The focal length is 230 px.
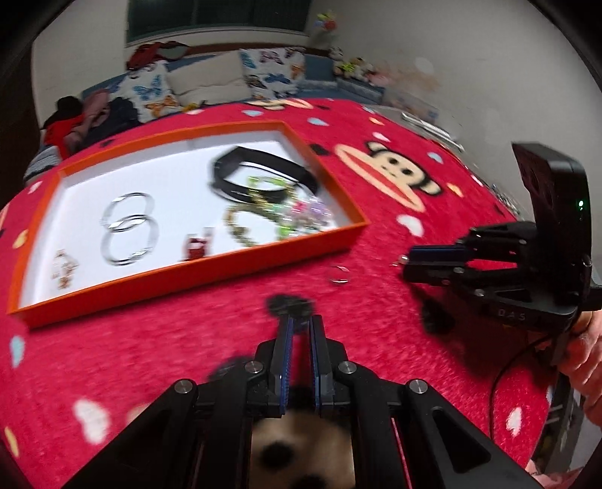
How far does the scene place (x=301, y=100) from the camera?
42.5 centimetres

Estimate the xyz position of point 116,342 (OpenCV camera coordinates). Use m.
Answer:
(-0.122, 0.053, 0.109)

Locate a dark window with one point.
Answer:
(218, 18)

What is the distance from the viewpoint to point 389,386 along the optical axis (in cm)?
7.3

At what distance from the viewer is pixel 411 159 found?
33.1cm

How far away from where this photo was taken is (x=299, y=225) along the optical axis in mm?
186

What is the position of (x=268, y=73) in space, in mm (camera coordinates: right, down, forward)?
(-252, -1430, 1322)

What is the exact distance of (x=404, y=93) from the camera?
142.2 cm

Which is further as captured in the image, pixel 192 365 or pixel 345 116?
pixel 345 116

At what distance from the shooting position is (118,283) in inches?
4.16

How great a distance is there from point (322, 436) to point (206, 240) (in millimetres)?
157

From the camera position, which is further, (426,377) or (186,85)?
(186,85)

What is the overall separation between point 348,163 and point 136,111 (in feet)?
4.336

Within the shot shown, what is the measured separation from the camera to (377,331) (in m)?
0.151

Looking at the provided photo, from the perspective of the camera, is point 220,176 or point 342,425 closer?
point 342,425

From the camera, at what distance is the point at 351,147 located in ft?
1.019

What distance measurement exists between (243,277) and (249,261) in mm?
15

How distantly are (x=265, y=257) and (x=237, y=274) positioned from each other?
23 mm
